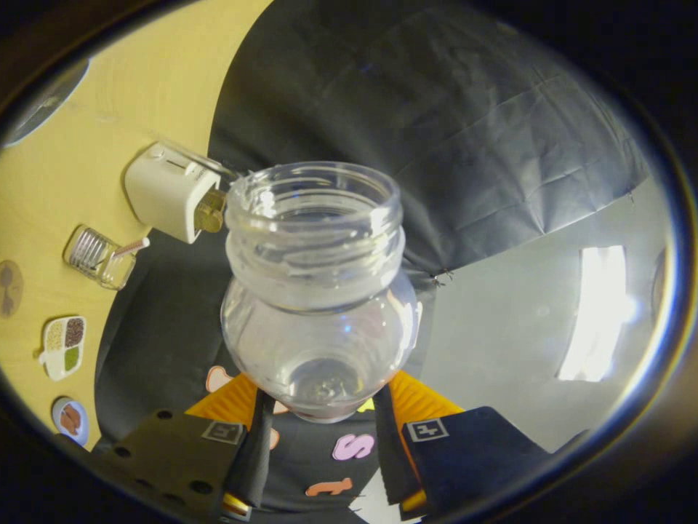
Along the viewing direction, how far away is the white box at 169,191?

around 11.9 in

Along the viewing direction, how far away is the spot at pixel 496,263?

around 54.3 in

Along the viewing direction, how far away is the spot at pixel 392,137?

around 27.7 in

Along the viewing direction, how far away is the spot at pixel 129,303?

around 18.8 in

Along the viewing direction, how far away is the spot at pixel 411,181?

around 34.4 in

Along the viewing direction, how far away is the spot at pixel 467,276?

around 58.2 in

